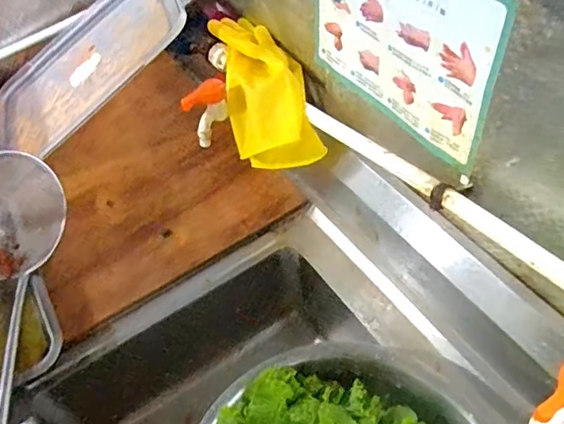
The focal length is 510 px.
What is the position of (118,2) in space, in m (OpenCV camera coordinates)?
(-0.280, -0.356, 0.869)

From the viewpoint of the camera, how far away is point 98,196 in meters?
0.794

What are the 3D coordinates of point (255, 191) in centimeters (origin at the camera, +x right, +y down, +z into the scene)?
(-4.2, -3.3, 80.0)

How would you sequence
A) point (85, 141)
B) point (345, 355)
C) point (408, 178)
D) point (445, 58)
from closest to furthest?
point (445, 58) < point (408, 178) < point (345, 355) < point (85, 141)

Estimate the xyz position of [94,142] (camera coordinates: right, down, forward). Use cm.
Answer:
(-31.9, -11.9, 86.7)

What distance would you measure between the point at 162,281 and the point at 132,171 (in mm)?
214

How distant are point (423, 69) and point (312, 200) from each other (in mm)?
345

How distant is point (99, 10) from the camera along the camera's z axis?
35.07 inches

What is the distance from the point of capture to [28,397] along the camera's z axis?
25.10 inches

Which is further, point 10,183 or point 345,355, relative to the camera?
point 10,183

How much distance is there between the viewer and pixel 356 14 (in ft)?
1.836

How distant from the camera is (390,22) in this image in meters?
0.515

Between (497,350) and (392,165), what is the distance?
25.7 cm

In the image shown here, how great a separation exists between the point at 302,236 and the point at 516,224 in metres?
0.328

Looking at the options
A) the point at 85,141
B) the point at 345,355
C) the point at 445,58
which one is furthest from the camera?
the point at 85,141

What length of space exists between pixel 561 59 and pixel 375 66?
0.759ft

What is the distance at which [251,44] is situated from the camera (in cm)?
69.7

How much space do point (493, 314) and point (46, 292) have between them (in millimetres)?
576

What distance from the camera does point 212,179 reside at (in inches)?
32.31

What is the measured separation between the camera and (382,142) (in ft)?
2.062

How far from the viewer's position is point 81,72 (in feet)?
2.701

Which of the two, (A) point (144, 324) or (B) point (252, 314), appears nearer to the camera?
(A) point (144, 324)

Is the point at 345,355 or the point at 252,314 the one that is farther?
the point at 252,314
